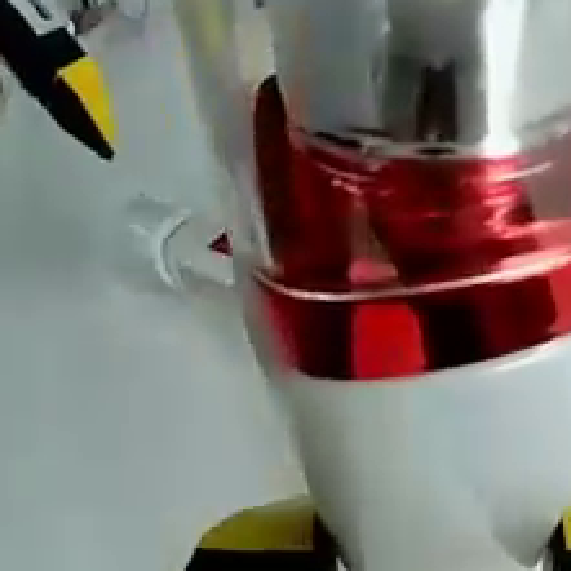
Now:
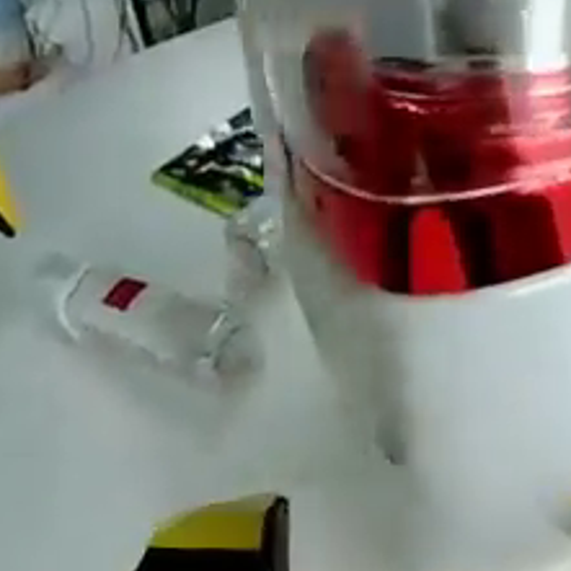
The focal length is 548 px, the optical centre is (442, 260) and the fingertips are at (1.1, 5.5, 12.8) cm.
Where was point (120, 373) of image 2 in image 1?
[215, 321]
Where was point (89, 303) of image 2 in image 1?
[191, 247]
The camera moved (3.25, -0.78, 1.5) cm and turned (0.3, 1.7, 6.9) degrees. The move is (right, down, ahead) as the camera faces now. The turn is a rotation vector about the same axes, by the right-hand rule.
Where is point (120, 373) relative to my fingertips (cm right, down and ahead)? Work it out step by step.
In image 1: (215, 321)
Lens distortion: too large to triangulate
Depth by eye: about 18.6 cm
Right of the camera: about -12.7 cm
Down from the camera: about 4.5 cm
Offset = (right, down, depth) - fingertips = (-12.7, 4.5, 18.6) - (1.1, 5.5, 12.8) = (-13.8, -1.0, 5.8) cm
If I closed now, would that point be between the fingertips? no
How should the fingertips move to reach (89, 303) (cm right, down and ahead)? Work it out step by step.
In image 1: (191, 247)
Lens distortion: too large to triangulate
Depth by eye: about 17.8 cm
Right of the camera: about -13.5 cm
Down from the camera: about 1.6 cm
Offset = (right, down, depth) - fingertips = (-13.5, 1.6, 17.8) - (1.1, 5.5, 12.8) = (-14.6, -3.9, 5.0) cm
If I closed now, would that point be between the fingertips? no
